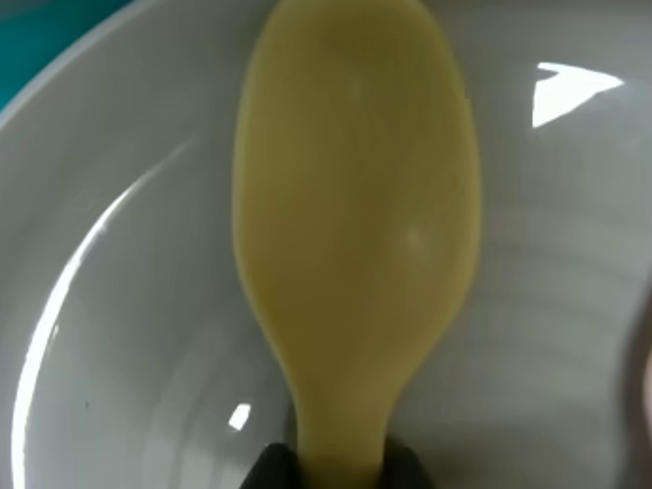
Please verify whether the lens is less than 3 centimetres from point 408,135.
no
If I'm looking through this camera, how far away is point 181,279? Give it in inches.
3.8 inches
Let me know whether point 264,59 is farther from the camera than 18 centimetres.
no
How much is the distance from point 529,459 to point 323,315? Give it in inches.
1.6 inches
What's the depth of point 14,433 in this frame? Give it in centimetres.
10.5 centimetres
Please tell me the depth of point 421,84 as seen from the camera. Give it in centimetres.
7.8 centimetres
